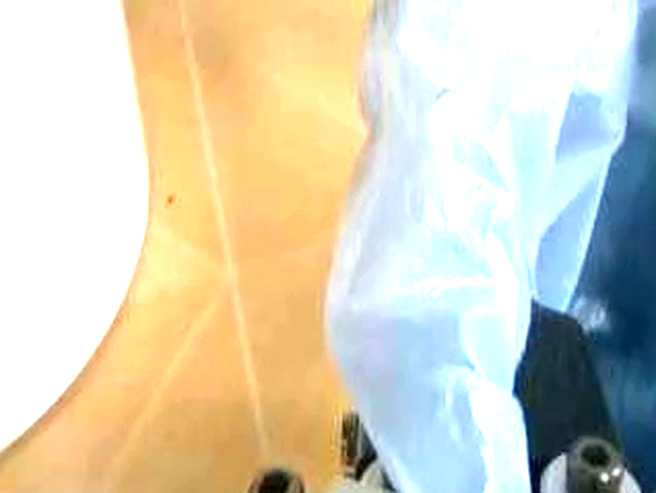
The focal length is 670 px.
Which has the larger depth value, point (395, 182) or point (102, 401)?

point (102, 401)

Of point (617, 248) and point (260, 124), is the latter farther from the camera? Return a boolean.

true

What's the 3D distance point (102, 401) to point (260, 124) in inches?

8.1 inches

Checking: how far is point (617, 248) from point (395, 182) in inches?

5.5 inches

